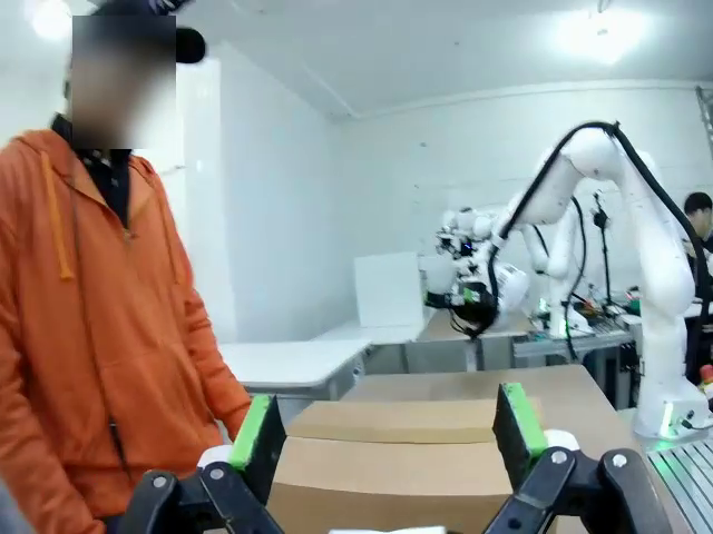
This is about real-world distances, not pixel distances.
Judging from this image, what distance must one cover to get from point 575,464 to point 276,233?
93.34 inches

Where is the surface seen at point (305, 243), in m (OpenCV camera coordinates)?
(-0.340, -0.202, 2.691)

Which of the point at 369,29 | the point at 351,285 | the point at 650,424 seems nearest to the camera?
the point at 650,424

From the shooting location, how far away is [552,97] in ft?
9.00

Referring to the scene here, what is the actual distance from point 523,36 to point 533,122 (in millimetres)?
973

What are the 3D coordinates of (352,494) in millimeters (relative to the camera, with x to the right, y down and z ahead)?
(-4, 201, 330)

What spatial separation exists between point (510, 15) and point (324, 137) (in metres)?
1.73

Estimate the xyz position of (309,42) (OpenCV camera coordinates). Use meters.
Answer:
(-0.262, -1.274, 1.975)

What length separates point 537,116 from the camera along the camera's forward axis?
2807 mm

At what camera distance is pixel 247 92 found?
2143 mm

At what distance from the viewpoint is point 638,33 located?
1.75m

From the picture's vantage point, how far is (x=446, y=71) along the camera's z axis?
8.094 feet

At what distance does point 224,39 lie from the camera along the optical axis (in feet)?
5.90

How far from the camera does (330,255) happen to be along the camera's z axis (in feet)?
9.84

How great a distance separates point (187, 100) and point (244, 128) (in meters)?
0.37

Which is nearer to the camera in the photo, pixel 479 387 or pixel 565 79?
pixel 479 387

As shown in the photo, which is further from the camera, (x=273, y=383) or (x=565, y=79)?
(x=565, y=79)

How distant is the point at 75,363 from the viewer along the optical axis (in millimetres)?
427

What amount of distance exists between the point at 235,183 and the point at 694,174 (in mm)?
3546

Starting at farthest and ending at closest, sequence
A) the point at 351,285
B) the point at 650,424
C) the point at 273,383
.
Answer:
the point at 351,285 → the point at 273,383 → the point at 650,424

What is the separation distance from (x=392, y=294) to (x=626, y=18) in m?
2.20

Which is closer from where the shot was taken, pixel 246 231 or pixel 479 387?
pixel 479 387

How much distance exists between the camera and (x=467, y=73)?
2501 millimetres
